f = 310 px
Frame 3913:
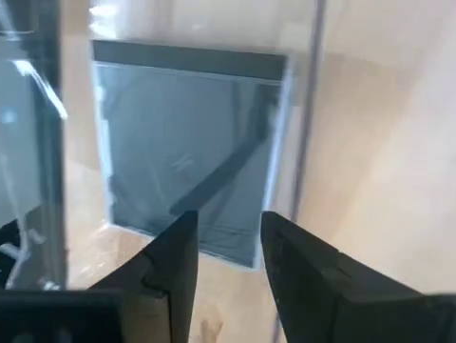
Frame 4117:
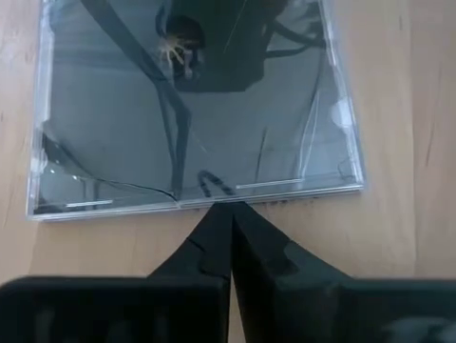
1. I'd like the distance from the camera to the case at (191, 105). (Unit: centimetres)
11.3 cm
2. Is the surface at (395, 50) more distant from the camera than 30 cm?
no
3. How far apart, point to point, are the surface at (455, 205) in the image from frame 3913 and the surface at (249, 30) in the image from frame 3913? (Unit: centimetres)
15.0 cm
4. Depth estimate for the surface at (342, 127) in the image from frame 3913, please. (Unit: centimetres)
18.2 cm
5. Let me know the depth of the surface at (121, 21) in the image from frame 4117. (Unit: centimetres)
12.7 cm
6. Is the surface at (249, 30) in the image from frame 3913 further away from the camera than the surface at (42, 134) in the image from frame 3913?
no
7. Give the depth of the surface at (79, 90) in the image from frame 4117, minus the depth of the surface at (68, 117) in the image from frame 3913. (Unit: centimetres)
-12.4 cm
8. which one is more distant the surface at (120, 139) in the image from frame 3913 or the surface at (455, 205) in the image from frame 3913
the surface at (120, 139) in the image from frame 3913
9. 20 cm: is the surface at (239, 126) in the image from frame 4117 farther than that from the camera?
no
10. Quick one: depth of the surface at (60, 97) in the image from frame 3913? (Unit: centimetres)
24.0 cm
